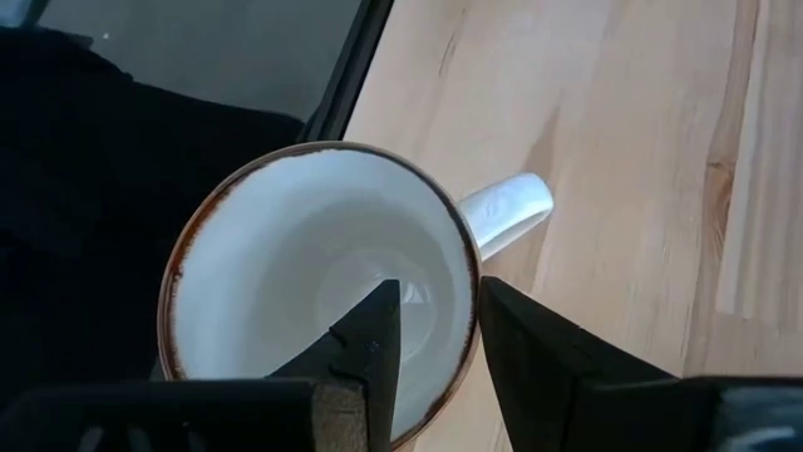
1. Were the wrist camera rolled upside down about its lens axis, would the white handle show up to the right or left of the olive-lined white mug?
1. left
2. right
1.
2. Which way should I push the olive-lined white mug to get it closer to the white handle: right or left, from the camera's view?
1. left
2. right
2.
